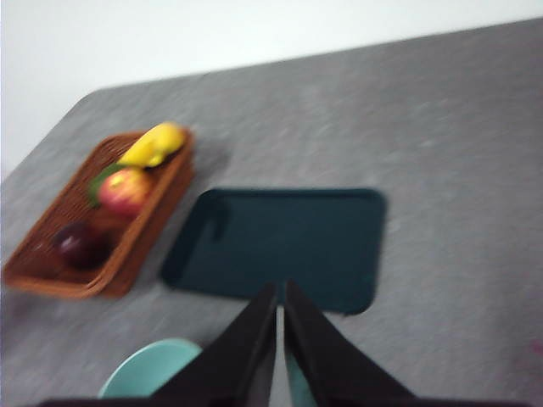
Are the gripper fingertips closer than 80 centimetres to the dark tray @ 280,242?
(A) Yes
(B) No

(A)

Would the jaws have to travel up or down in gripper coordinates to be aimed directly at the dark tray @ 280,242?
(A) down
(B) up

(A)

